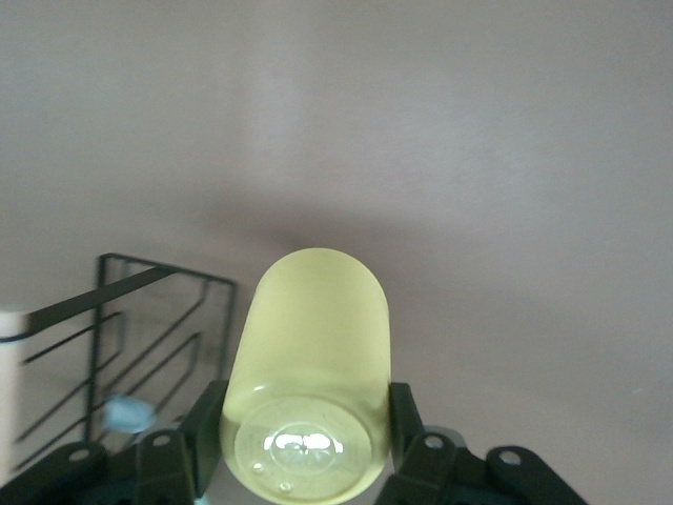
**camera to the spot at (277, 323) longer than camera to the holder located at (148, 317)?
A. Yes B. No**
B.

**Pick the nearer of the spot at (179, 158) and the yellow cup located at (317, 348).
A. the yellow cup located at (317, 348) B. the spot at (179, 158)**
A.

**Would you say the spot at (174, 222) sits under 84 centimeters away from the camera?
A. No B. Yes**
B.

**Depth comparison between the spot at (509, 37) and the spot at (282, 354): which is farther?
A. the spot at (509, 37) B. the spot at (282, 354)**
A.

**Which has the larger distance to the camera, the spot at (516, 354) or the spot at (197, 435)?
A. the spot at (516, 354) B. the spot at (197, 435)**
A.

**Distance, the yellow cup located at (317, 348) to the holder located at (148, 317)?
A. 30.1 centimeters B. 133.6 centimeters C. 63.4 centimeters D. 14.3 centimeters**
A.

**Distance between the spot at (282, 354) and the spot at (277, 323) please
A. 15.2 centimeters B. 7.7 centimeters C. 3.9 centimeters D. 2.0 centimeters**
D.

